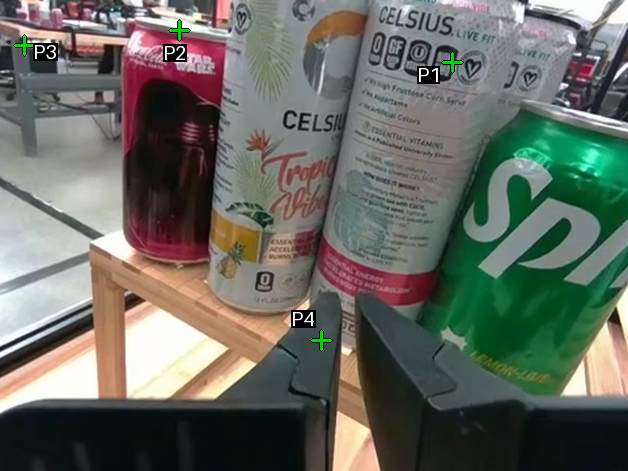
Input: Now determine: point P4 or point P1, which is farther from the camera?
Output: point P1
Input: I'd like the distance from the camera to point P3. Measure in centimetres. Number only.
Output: 291.2
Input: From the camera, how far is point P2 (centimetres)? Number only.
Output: 18.8
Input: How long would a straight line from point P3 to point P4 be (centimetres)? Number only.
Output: 372.7
